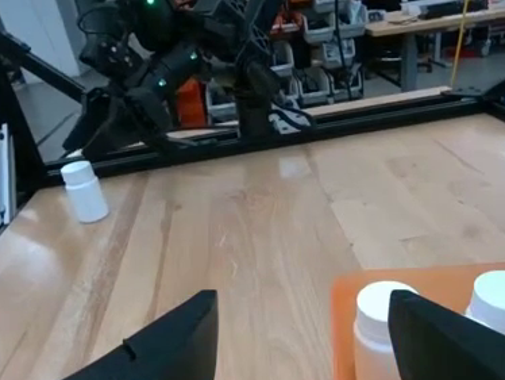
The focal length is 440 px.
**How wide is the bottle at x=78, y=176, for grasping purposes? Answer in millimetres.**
I'd put it at 39 millimetres.

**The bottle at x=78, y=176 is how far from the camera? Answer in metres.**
It's 0.524 metres away.

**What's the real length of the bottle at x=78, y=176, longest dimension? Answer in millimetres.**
74 millimetres end to end.

